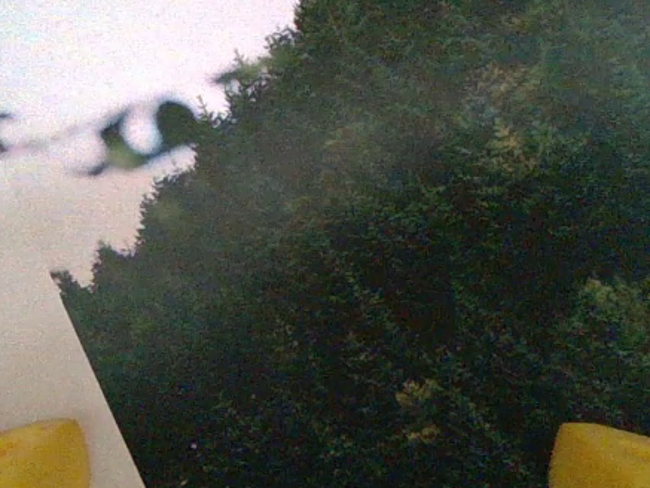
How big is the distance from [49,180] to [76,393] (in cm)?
3.6

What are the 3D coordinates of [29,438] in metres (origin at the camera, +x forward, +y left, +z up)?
(0.082, 0.042, -0.027)

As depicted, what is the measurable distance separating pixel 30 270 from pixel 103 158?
0.023m

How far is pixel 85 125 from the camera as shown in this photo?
104 mm

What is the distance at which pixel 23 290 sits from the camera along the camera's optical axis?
0.095m

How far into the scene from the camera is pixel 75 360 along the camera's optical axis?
9.6 centimetres

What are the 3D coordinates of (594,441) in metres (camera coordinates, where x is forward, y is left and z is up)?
(0.084, -0.038, -0.028)

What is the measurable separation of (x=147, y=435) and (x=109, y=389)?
0.010 m

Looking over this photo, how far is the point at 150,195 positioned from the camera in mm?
109

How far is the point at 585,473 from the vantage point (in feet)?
0.279

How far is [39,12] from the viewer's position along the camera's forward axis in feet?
0.344

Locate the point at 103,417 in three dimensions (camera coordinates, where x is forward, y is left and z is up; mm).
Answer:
(97, 37, -29)

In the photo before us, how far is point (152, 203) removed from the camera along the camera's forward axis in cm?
10.9

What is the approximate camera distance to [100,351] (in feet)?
0.322

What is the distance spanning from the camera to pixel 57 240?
99 mm

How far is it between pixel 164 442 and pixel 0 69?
0.232 feet

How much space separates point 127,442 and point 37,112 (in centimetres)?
5.9
